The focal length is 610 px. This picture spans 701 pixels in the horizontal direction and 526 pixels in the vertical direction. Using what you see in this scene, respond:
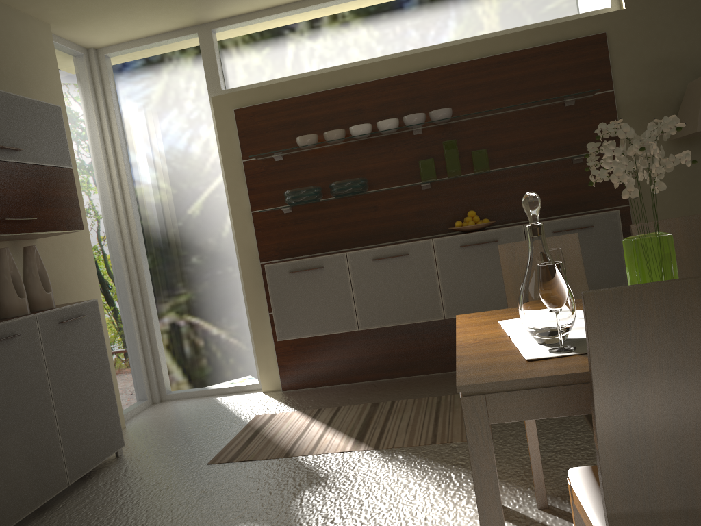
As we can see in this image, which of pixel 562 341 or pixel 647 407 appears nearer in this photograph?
pixel 647 407

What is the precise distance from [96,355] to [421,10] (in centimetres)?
335

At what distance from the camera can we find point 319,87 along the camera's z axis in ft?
15.2

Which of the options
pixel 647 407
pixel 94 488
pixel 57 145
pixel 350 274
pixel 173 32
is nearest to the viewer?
pixel 647 407

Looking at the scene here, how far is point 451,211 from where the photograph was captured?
177 inches

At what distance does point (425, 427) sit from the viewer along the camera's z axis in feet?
11.4

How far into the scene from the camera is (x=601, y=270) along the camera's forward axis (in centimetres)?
403

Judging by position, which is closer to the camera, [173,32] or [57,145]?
[57,145]

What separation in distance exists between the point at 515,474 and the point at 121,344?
11.0 feet

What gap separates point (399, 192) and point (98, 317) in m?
2.26

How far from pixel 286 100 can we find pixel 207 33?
0.90 meters

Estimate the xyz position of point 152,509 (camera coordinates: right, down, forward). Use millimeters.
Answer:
(-970, 1208, 2972)

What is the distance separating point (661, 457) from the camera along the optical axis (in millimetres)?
1195

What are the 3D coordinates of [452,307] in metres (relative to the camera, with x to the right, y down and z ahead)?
(0.71, 0.31, 4.22)

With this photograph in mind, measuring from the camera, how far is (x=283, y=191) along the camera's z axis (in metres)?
4.70

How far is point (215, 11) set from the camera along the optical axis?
4.65m

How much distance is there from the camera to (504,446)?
9.98ft

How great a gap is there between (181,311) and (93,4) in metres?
2.40

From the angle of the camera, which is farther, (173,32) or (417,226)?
(173,32)

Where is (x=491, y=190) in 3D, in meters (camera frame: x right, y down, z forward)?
(1.03, -0.53, 4.44)

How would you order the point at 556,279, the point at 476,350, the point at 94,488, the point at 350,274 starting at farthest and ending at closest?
1. the point at 350,274
2. the point at 94,488
3. the point at 476,350
4. the point at 556,279

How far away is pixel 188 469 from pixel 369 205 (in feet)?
7.38

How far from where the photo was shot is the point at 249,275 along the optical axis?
4854mm
